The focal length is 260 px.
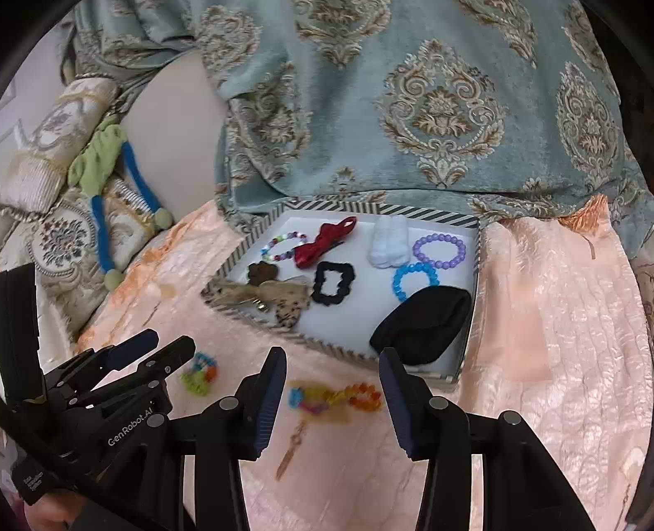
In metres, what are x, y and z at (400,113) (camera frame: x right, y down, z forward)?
(0.116, -0.249, 0.350)

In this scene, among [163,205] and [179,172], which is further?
[163,205]

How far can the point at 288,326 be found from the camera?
0.922 feet

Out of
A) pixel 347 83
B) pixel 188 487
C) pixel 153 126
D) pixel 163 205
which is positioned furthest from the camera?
pixel 163 205

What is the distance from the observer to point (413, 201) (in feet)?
1.266

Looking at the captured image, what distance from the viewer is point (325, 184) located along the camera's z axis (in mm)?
456

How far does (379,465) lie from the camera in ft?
0.509

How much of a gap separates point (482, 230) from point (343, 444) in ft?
1.040

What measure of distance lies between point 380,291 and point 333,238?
4.22 inches

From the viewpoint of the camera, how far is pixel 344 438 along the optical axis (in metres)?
0.182

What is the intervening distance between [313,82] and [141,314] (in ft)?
1.711

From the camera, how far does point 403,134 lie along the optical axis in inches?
14.21

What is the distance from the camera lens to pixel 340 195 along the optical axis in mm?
434

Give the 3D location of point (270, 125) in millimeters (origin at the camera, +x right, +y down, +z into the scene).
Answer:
(-112, -282, 447)

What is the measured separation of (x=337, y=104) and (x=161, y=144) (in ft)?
1.810

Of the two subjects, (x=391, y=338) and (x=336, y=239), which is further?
(x=336, y=239)

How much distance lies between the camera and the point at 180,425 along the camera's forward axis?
6.2cm
